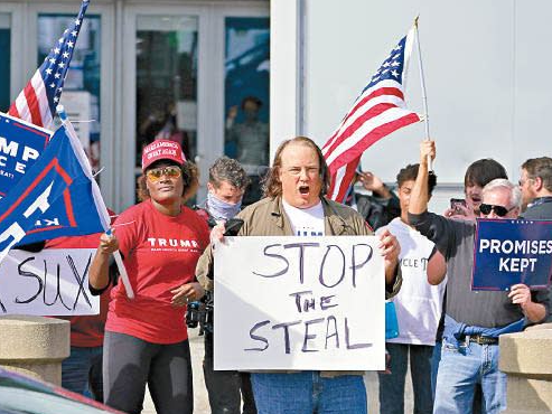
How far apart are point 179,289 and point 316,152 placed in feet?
5.11

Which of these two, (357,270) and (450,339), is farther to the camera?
(450,339)

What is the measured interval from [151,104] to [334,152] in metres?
9.66

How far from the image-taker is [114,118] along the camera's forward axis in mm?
24017

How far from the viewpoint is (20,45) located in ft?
77.6

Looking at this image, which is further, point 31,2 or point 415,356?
point 31,2

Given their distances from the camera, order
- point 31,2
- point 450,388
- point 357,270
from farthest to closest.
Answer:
point 31,2, point 450,388, point 357,270

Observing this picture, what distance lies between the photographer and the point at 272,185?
10851 mm

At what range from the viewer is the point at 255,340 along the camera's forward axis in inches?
414

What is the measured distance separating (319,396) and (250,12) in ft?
45.9

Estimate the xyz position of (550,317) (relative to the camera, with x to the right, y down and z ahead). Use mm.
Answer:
(1764, 709, 14491)

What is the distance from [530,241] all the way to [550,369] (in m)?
0.72

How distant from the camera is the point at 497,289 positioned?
12.4 metres

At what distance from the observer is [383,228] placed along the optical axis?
48.7 ft

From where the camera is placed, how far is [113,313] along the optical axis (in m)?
12.0

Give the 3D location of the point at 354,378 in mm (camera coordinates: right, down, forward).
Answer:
(366, 802, 10503)

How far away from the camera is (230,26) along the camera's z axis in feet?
78.7

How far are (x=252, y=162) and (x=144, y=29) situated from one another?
72.1 inches

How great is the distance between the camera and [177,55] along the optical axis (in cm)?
2407

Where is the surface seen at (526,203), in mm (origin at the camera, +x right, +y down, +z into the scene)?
(1740, -27, 15627)

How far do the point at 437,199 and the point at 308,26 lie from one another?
201 centimetres

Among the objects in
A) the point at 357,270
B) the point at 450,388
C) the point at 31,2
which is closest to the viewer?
the point at 357,270
